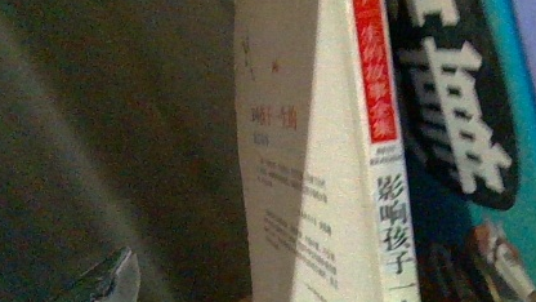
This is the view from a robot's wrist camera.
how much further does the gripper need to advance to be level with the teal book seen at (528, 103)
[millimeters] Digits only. 11
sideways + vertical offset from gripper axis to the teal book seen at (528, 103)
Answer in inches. 1.4 right, 1.2 up
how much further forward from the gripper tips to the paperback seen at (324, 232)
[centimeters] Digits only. 4.2
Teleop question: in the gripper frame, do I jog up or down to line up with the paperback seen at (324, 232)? down
